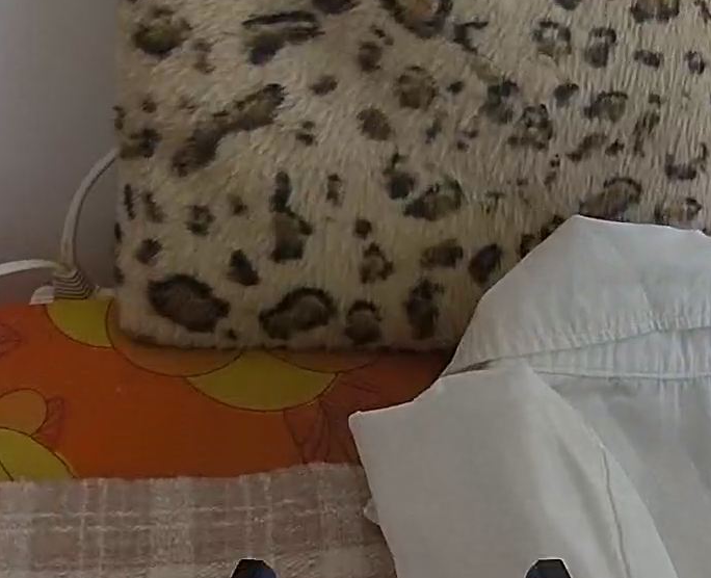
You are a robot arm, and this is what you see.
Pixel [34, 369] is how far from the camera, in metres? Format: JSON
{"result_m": 0.205}
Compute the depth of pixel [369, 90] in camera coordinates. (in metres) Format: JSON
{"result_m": 0.188}
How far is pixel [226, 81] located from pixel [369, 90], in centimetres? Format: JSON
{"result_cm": 4.4}
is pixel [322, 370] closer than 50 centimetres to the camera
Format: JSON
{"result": true}
